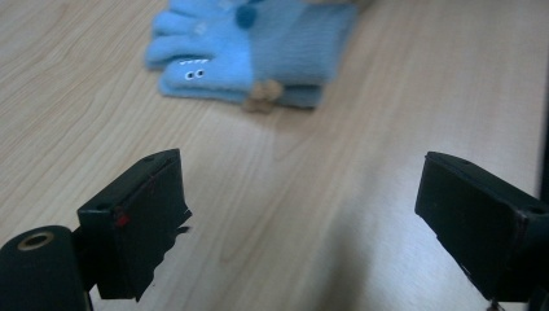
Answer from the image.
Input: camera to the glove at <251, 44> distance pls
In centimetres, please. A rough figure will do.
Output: 17 cm
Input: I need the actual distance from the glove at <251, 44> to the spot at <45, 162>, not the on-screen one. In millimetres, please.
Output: 140 mm
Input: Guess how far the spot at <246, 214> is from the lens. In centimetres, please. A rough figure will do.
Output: 14 cm
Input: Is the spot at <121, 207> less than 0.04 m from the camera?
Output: nope
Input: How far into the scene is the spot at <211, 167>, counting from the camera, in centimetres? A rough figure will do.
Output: 16 cm
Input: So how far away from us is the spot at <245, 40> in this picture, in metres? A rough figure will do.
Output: 0.17 m
